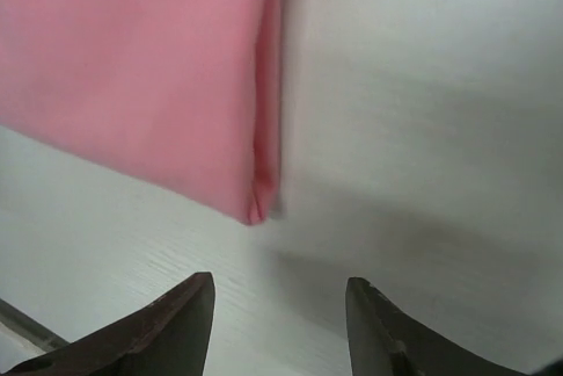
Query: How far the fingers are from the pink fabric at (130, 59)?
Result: About 9.3 cm from the pink fabric at (130, 59).
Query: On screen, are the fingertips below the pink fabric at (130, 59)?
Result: Yes.
